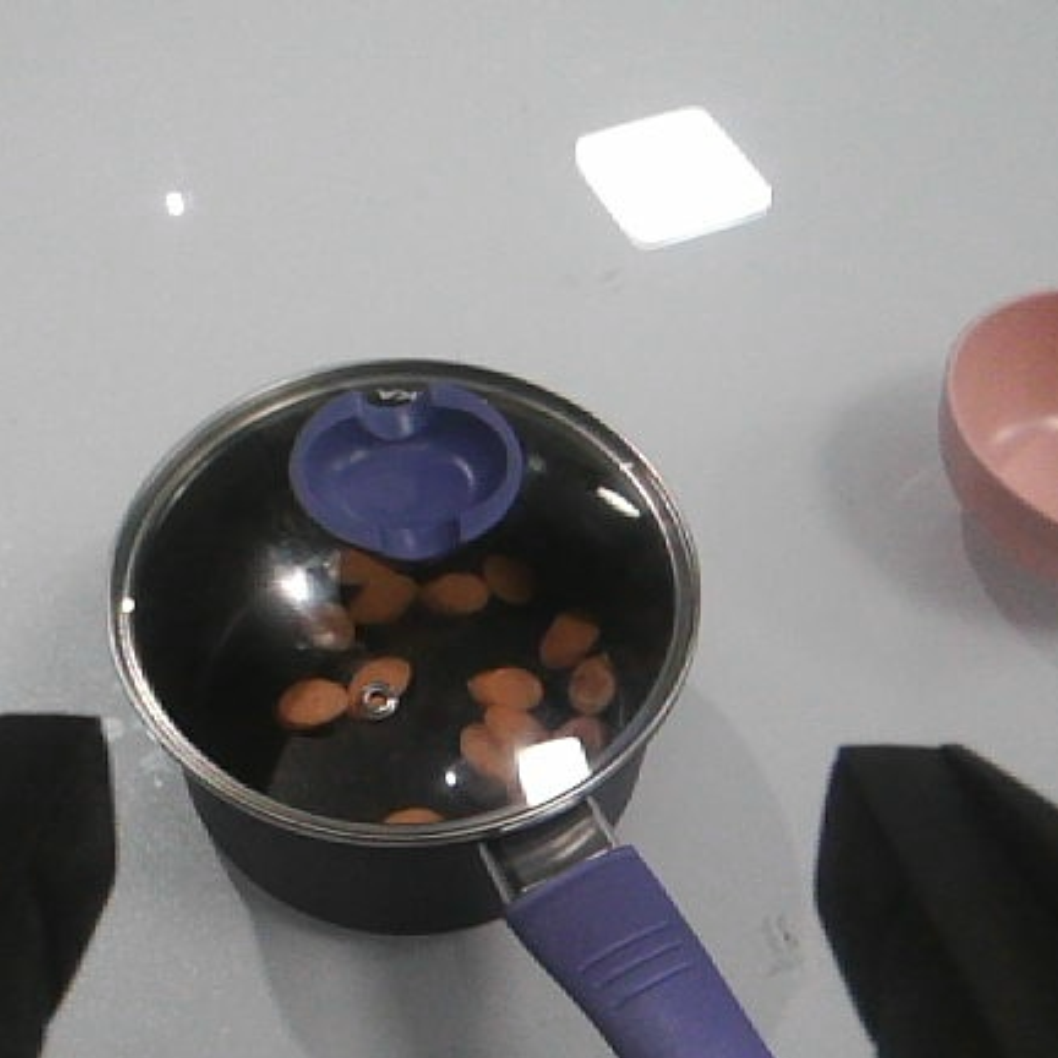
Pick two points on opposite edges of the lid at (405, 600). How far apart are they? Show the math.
Actual size ≈ 16.7 cm
Edges: (113, 600), (694, 600)
Apparent size = 694 - 113 = 581 px
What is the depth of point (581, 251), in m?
0.570
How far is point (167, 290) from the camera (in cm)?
54.8
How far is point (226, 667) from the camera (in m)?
0.422
